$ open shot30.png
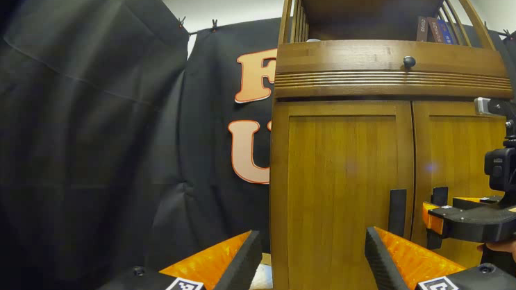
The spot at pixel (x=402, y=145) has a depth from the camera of 14.2 in.
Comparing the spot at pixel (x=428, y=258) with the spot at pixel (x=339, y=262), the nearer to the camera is the spot at pixel (x=428, y=258).
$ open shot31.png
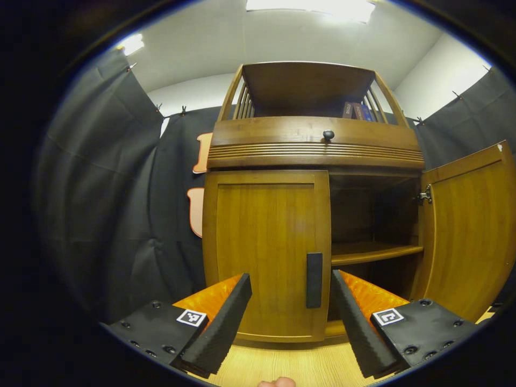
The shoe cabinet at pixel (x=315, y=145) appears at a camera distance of 14.7 in.
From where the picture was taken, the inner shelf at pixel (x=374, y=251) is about 14.4 in away.
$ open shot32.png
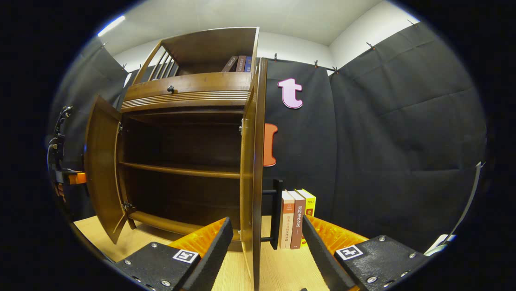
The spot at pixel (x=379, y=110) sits 26.4 in from the camera.
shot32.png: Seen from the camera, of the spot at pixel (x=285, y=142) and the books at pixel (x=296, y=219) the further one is the spot at pixel (x=285, y=142).
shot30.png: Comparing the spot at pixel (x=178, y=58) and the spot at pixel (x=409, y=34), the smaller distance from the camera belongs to the spot at pixel (x=409, y=34).
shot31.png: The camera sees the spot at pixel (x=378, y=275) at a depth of 19.6 in.
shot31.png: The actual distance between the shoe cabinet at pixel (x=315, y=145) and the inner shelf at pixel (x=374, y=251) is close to 14.2 in.
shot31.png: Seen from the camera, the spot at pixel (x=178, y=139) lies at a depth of 42.2 in.
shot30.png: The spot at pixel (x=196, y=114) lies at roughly 44.2 in from the camera.
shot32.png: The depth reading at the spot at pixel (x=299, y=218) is 19.3 in.
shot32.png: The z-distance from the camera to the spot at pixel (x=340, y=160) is 39.8 in.
